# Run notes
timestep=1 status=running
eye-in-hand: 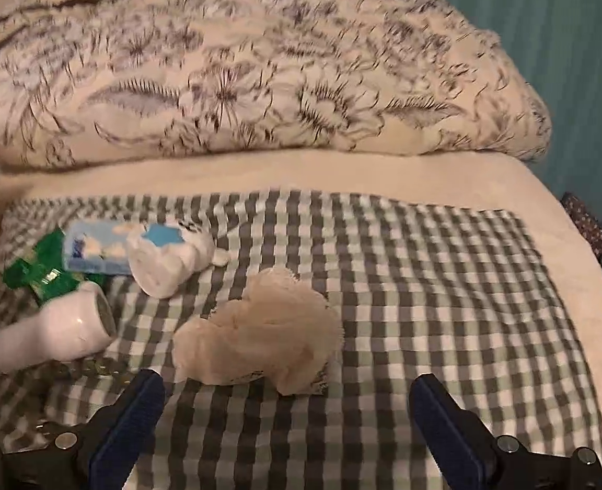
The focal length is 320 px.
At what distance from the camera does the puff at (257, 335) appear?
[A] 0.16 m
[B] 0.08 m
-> A
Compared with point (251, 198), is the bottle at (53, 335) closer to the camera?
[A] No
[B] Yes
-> B
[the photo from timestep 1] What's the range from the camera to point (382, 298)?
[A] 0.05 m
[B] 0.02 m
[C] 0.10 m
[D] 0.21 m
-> D
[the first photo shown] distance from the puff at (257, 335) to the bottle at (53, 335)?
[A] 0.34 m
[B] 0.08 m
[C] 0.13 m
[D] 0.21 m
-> C
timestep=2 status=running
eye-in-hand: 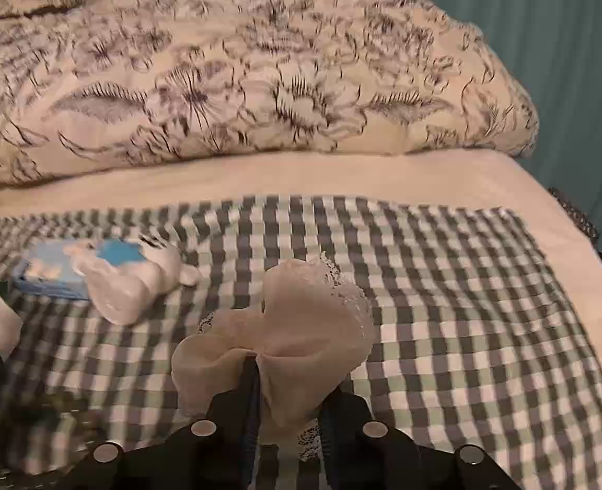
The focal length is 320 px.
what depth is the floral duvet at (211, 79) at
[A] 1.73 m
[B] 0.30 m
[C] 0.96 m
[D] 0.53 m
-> B
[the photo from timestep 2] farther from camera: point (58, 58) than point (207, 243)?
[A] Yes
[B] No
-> A
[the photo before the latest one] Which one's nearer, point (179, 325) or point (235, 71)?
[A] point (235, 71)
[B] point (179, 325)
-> B
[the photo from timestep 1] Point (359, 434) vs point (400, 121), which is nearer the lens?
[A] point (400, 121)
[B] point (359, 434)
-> B
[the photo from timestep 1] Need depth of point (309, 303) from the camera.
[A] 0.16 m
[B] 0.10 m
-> A
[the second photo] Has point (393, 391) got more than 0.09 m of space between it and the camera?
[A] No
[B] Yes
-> B
